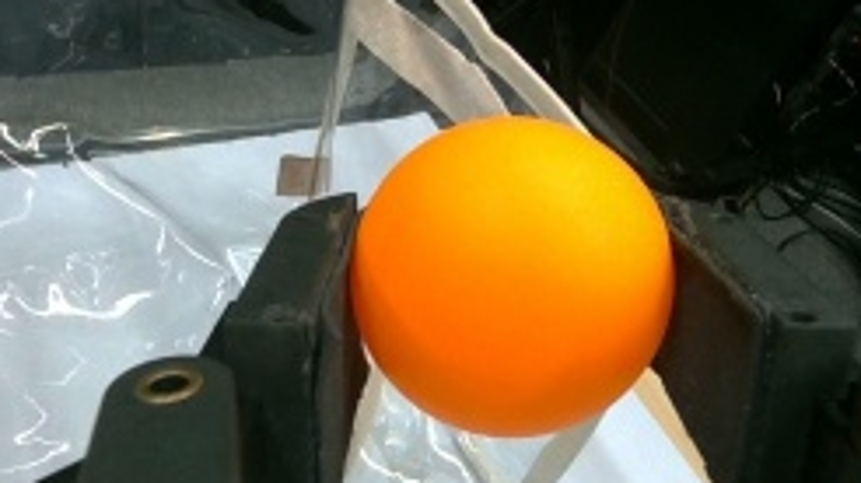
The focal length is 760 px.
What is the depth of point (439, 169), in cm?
8.7
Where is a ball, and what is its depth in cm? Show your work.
Pixel: (509, 295)
Edges: (383, 178), (626, 394)
Size in the image = sqrt((626 - 383)^2 + (394 - 178)^2) = 325 px
Actual size: about 3.8 cm
Distance = focal length * actual size / size in the image = 760 * 3.8 / 325 = 8.9 cm
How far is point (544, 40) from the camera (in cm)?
151.4
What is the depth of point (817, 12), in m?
1.37
